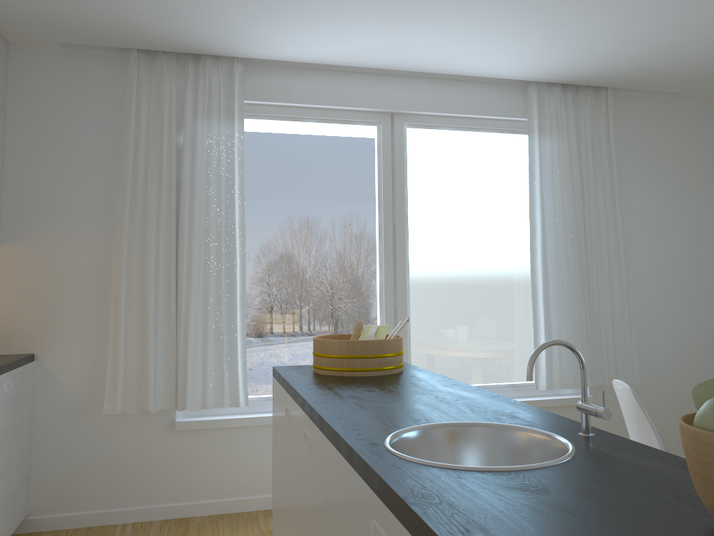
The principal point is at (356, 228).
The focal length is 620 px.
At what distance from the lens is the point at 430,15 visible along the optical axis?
323 cm

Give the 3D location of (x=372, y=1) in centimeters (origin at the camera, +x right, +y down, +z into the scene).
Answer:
(8, -113, 306)

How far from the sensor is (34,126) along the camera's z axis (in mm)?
3535

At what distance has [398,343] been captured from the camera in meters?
2.49

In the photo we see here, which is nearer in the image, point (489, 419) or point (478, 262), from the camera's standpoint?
point (489, 419)

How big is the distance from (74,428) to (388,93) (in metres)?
2.76

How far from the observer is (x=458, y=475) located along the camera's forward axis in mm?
1103

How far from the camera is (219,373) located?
11.6ft

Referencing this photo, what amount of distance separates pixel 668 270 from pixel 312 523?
368 cm

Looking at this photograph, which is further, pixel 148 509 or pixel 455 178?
pixel 455 178

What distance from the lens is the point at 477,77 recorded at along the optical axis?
168 inches

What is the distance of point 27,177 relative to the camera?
3.50 m

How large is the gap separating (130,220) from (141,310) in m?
0.53

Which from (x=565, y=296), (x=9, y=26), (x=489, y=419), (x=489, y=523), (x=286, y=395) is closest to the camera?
(x=489, y=523)

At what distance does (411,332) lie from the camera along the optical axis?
13.3 feet

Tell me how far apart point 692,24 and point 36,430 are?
4.22 meters

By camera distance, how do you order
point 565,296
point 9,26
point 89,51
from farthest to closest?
point 565,296
point 89,51
point 9,26

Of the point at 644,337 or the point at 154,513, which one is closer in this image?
the point at 154,513

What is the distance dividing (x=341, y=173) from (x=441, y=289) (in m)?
1.02

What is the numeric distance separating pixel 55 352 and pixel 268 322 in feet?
3.96

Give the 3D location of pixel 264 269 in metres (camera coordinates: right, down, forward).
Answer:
(-0.58, 0.25, 3.87)

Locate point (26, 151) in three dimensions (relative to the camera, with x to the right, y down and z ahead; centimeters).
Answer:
(-188, -44, 351)

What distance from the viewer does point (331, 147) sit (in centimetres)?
406
